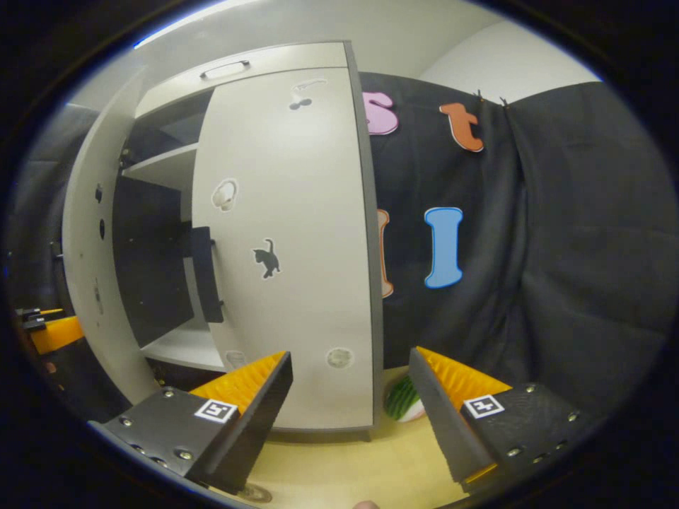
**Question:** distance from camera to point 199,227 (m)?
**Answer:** Close to 0.246 m.

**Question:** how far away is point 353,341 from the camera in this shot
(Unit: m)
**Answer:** About 0.310 m from the camera.

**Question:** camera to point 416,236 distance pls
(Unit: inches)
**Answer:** Around 25.4 in.

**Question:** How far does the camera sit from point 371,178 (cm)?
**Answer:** That's 28.5 cm.

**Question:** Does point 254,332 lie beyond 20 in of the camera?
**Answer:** no

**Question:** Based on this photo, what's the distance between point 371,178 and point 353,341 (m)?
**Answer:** Estimated: 0.264 m.

